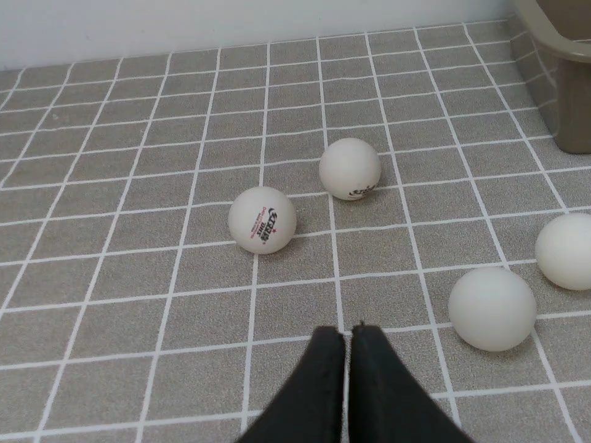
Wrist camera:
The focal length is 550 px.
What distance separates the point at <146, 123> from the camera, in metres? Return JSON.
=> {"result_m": 0.459}
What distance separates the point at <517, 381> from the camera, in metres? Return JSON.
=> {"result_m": 0.251}
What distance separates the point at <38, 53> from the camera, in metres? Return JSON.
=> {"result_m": 0.554}
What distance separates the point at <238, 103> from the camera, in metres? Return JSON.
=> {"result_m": 0.469}
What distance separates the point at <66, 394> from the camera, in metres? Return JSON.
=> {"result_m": 0.278}
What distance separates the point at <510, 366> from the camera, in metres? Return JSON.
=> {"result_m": 0.258}
